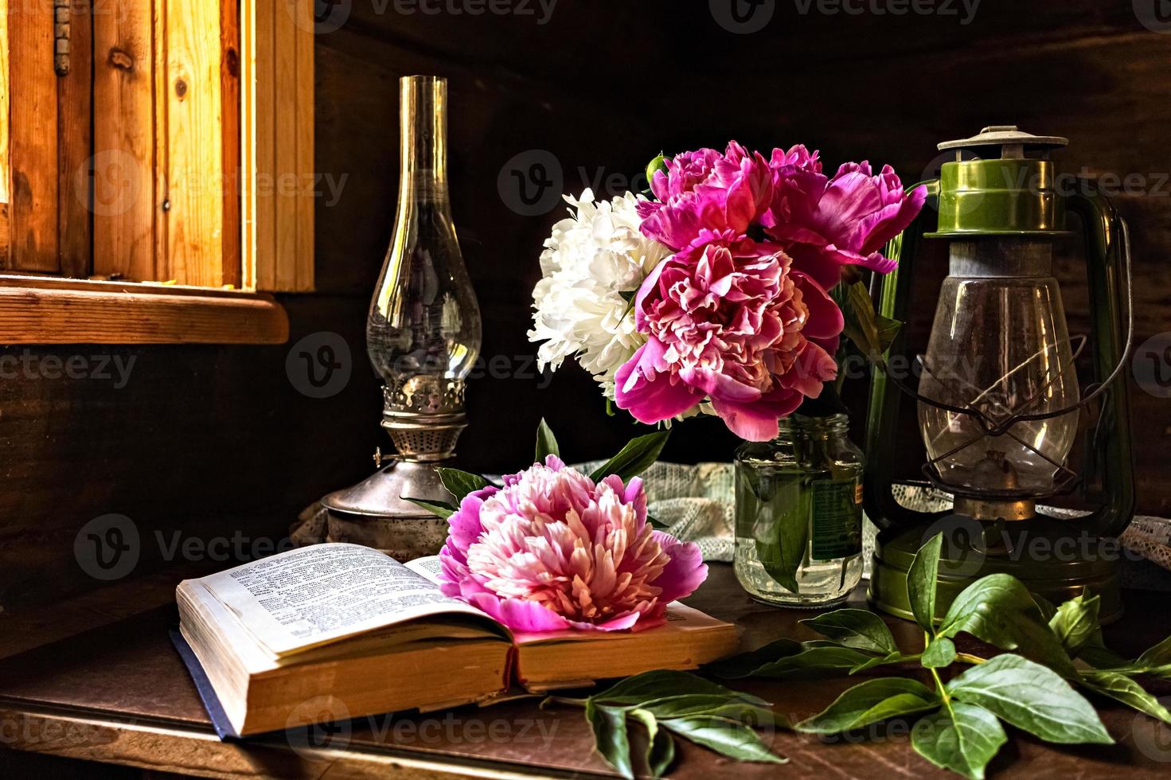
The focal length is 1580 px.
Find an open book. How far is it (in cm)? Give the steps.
Position in the image: (392, 642)
Edge pixels: (181, 633), (735, 651)
Span in the image = sqrt((735 - 181)**2 + (651 - 633)**2) = 554 px
Physical span ~ 24.2 cm
Depth = focal length * physical span / span in the image = 1580 * 24.2 / 554 = 69.0 cm
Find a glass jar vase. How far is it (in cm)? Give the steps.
Position in the image: (798, 513)
Edge pixels: (792, 605), (806, 417)
Span in the image = sqrt((806 - 792)**2 + (605 - 417)**2) = 189 px
Physical span ~ 9.7 cm
Depth = focal length * physical span / span in the image = 1580 * 9.7 / 189 = 81.1 cm
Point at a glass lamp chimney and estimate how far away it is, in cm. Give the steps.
Position in the image: (423, 290)
Edge pixels: (423, 76), (423, 459)
Span in the image = 459 - 76 = 383 px
Physical span ~ 22.8 cm
Depth = focal length * physical span / span in the image = 1580 * 22.8 / 383 = 94.1 cm
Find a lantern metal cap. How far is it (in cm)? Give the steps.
Position in the image: (1000, 186)
Edge pixels: (938, 201), (1055, 174)
Span in the image = sqrt((1055 - 938)**2 + (201 - 174)**2) = 120 px
Physical span ~ 6.0 cm
Depth = focal length * physical span / span in the image = 1580 * 6.0 / 120 = 79.0 cm
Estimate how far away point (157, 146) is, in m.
1.017
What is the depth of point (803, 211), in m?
0.743
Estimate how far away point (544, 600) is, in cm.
70.7
